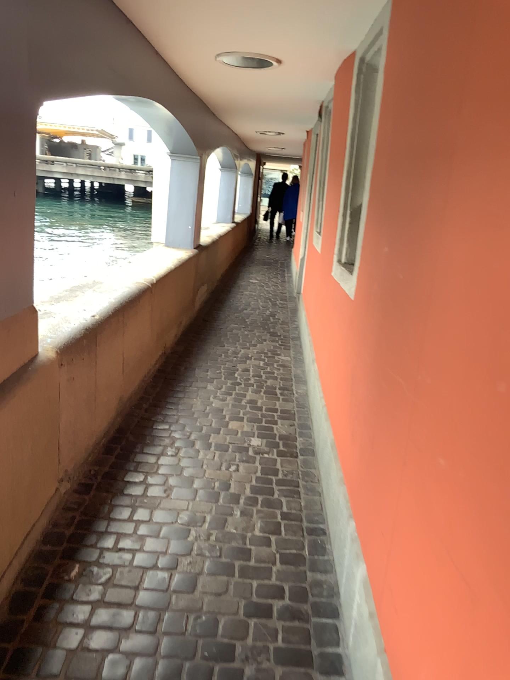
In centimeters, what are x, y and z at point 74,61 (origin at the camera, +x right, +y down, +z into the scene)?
(-67, -102, 212)

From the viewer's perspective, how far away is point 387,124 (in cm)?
174

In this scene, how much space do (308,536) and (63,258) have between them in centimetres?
272

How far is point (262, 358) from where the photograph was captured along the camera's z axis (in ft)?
14.5

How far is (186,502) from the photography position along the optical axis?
2.44 m

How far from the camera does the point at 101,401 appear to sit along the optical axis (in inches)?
112

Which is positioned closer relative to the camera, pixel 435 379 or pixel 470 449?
pixel 470 449

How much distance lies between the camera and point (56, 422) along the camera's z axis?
2205 millimetres

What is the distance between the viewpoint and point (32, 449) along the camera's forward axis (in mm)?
1926

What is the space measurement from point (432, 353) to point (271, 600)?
1.17 m

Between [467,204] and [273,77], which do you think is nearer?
[467,204]

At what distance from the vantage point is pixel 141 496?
2445 millimetres

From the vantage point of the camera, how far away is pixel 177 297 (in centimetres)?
471

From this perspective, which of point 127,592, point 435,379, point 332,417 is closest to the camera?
point 435,379

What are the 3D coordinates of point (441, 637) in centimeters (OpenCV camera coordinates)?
(33, 53, 99)

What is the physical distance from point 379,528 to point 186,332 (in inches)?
143

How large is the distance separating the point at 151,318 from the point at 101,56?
185 cm

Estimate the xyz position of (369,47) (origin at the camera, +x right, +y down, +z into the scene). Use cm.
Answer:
(53, -131, 260)

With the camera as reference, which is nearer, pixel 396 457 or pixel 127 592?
pixel 396 457

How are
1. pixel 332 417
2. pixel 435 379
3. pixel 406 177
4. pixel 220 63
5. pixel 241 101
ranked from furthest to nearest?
pixel 241 101 > pixel 220 63 > pixel 332 417 > pixel 406 177 > pixel 435 379

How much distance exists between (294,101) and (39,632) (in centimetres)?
414

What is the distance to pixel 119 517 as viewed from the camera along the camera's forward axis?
2.28 meters

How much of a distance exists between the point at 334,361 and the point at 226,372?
1642 mm
